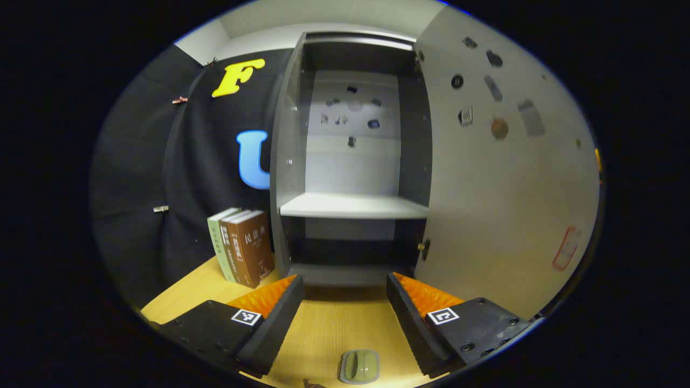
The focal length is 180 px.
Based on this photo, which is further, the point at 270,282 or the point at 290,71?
the point at 270,282

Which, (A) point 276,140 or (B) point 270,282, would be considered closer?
(A) point 276,140

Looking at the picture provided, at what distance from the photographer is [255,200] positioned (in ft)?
2.398

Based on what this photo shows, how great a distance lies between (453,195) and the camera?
276 millimetres

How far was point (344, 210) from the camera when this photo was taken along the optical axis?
0.364m

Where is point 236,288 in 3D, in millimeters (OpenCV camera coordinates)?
(-346, 339, 403)

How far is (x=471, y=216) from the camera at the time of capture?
221mm

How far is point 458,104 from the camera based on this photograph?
224mm

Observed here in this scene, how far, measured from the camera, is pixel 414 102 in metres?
0.454

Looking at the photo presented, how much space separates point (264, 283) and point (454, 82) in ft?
2.618

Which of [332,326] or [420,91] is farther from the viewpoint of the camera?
[420,91]

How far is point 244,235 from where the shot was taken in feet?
1.381

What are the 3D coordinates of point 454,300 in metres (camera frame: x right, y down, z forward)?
(0.079, 0.084, 0.081)

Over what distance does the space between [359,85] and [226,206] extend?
2.854 ft

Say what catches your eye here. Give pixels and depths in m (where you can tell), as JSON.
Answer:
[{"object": "grey cabinet", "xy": [350, 161], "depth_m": 0.626}, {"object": "wooden table", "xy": [323, 328]}]

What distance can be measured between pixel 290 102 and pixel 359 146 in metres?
0.331

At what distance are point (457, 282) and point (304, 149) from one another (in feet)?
1.995

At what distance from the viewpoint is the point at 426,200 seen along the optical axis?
42.5 cm
